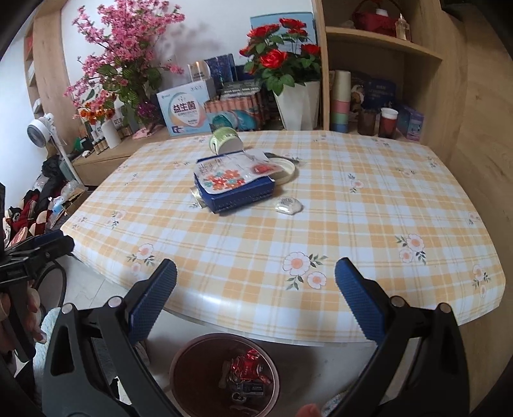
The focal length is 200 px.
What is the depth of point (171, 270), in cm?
10.3
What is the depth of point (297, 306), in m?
0.22
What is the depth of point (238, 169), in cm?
38.1
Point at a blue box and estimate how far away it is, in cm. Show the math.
Position in the image: (260, 189)
Endpoints: (199, 193), (271, 196)
Size in the image = √((271 - 199)² + (196 - 193)²) = 72 px
Physical size ≈ 13.4 cm
Distance = focal length · physical size / size in the image = 200 · 13.4 / 72 = 37.2 cm
